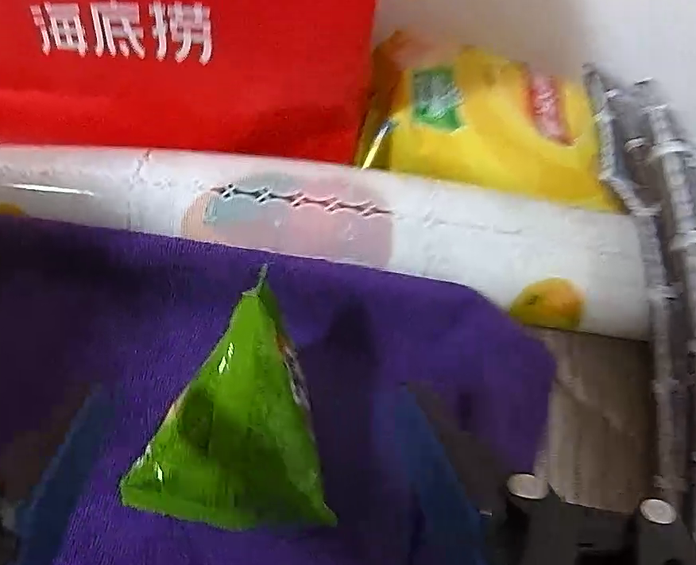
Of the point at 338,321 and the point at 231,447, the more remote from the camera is the point at 338,321.
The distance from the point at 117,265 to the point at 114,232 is 0.6 inches.
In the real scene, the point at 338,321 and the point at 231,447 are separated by 2.7 inches, point to point.
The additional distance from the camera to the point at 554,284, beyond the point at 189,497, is 2.3 inches.
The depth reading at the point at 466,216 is 7.9 inches.
